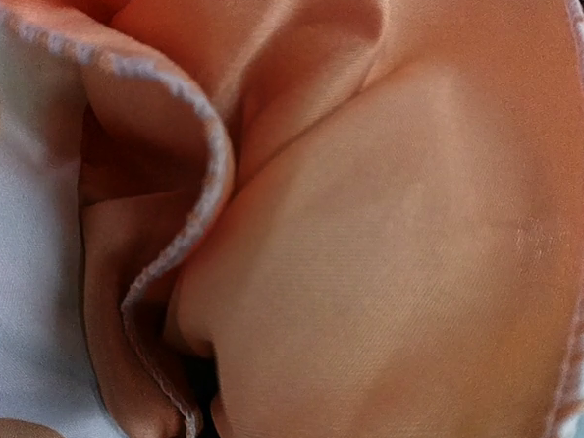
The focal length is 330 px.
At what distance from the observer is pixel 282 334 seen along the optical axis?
0.219 ft

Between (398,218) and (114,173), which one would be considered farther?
(114,173)

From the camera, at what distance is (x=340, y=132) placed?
2.95 inches

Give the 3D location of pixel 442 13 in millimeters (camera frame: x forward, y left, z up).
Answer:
(76, -43, 57)

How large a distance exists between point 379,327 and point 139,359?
0.224ft

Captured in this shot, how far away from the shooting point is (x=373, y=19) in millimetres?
76

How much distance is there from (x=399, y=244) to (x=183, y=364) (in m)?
0.071

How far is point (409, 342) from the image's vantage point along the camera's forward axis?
62 millimetres

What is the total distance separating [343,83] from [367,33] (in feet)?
0.054

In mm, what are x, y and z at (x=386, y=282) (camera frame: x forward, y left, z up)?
(66, -19, -13)

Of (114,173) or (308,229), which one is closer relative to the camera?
(308,229)

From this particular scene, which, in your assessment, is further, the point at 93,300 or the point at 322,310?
the point at 93,300

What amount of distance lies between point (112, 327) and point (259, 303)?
0.167ft

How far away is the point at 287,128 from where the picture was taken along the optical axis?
0.078 metres

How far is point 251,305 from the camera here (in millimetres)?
70

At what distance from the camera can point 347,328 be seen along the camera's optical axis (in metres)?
0.064

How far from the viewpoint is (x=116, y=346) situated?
0.085m

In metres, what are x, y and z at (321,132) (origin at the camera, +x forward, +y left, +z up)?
(0.076, -0.007, 0.020)

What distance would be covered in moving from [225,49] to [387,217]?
5.8 centimetres

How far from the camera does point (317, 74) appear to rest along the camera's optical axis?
0.078m

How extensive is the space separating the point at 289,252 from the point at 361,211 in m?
0.017
